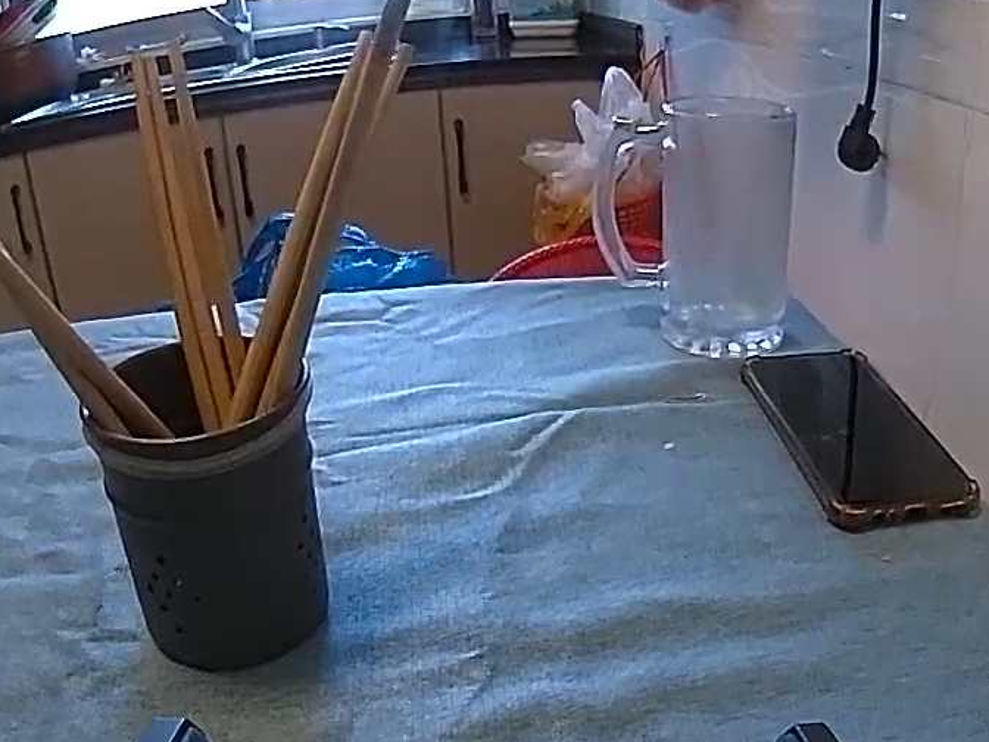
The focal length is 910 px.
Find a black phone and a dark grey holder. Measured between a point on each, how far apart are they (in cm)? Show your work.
Black phone: at (869, 461), depth ≈ 41.1 cm
Dark grey holder: at (214, 514), depth ≈ 28.4 cm
Difference across the image ≈ 27.4 cm
Depth difference = 41.1 - 28.4 = 12.7 cm
Straight-line distance = √(difference across the image² + depth difference²) = √(27.4² + 12.7²) = 30.2 cm
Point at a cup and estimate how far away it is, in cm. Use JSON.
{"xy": [729, 155], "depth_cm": 47.5}
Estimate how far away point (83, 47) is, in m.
1.79
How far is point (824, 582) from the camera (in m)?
0.35
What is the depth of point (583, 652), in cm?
32.4
